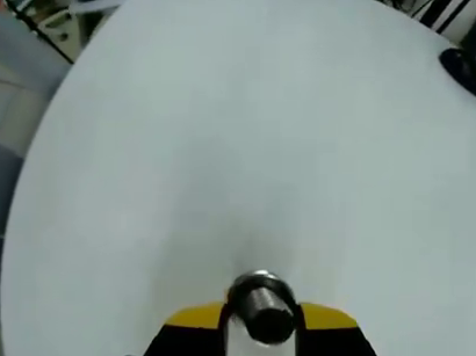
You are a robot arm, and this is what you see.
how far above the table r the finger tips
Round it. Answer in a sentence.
The fingertips are 0.02 m off the table.
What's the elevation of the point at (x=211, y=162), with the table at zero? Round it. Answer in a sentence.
Measured up from the table, the point at (x=211, y=162) is at 0.00 m.
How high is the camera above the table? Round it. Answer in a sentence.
The lens's height over the table is 0.16 m.
